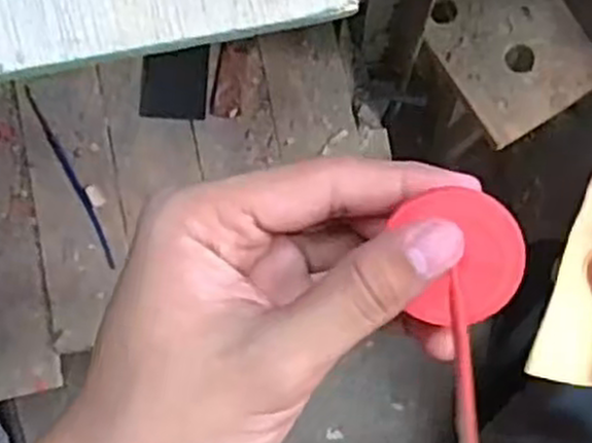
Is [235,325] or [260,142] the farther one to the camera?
[260,142]

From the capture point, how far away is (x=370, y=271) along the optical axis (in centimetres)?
20.4

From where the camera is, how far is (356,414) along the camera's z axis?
0.773 m

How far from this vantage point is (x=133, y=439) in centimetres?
20.5

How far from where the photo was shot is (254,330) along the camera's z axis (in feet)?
0.676

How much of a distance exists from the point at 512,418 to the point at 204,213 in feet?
1.694

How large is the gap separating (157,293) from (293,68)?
1.115 feet

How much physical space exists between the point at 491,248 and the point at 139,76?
0.358 m

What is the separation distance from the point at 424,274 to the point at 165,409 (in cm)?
7.3

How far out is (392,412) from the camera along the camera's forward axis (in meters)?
0.772

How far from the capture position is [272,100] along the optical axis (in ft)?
1.724

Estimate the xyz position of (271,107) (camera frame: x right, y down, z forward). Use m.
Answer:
(-0.015, -0.073, 0.525)

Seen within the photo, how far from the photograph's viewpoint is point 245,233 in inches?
8.70

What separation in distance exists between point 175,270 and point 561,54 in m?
0.370

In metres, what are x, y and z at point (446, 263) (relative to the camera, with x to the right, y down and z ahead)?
(0.039, 0.011, 0.209)

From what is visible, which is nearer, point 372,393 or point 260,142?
point 260,142

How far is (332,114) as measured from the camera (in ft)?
1.717

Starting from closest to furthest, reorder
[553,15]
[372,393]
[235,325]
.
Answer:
1. [235,325]
2. [553,15]
3. [372,393]

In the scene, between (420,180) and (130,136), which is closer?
(420,180)

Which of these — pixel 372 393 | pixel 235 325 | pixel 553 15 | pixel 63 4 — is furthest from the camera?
pixel 372 393

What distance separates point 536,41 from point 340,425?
1.385ft

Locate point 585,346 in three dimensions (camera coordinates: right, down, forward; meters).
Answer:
(0.083, 0.036, 0.229)

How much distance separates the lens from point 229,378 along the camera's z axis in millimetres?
201
